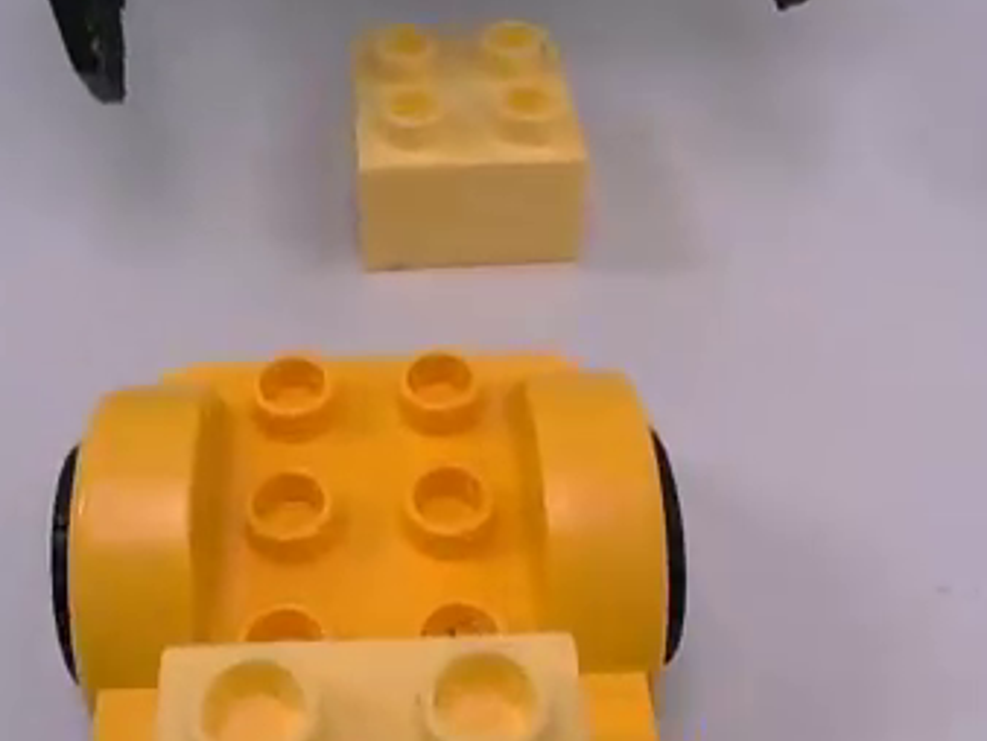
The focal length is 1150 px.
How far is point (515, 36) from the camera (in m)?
0.175
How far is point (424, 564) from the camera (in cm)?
11.3
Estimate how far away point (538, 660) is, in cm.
8.3
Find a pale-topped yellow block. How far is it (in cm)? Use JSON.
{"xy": [468, 138], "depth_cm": 16.2}
